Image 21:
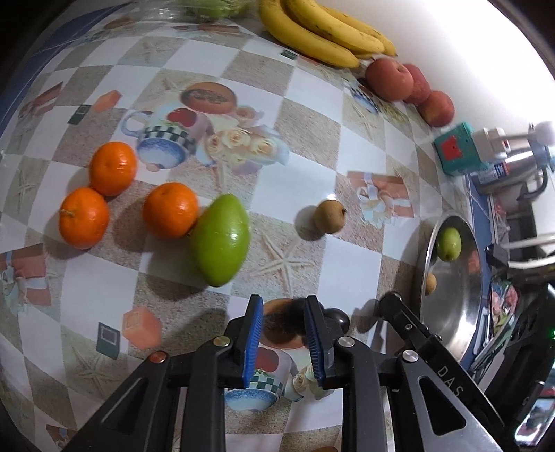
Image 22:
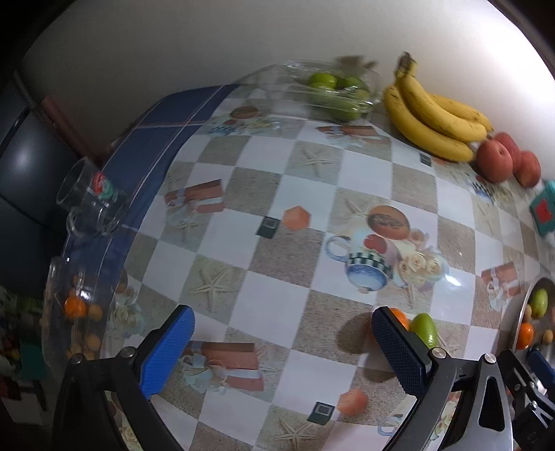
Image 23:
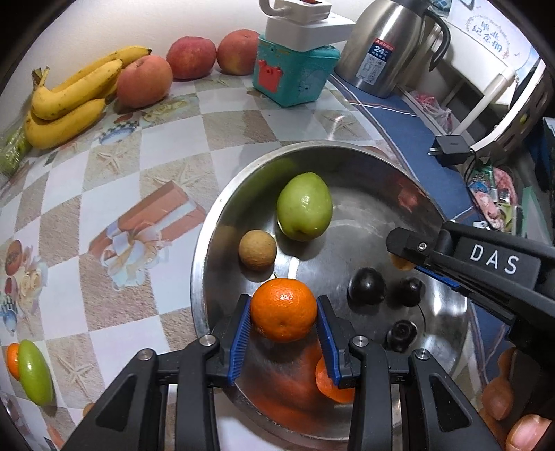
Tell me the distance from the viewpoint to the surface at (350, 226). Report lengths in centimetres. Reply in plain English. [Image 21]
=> Depth: 18.1 centimetres.
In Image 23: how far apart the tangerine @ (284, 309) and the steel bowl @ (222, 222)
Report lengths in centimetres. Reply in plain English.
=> About 5.9 centimetres apart.
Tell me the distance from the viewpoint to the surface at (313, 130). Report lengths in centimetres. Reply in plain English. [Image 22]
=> Somewhere near 27.4 centimetres.
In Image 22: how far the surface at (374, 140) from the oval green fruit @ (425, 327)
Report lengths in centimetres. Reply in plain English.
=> Approximately 24.7 centimetres.
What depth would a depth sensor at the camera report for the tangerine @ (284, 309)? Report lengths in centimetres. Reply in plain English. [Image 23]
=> 9.8 centimetres from the camera.
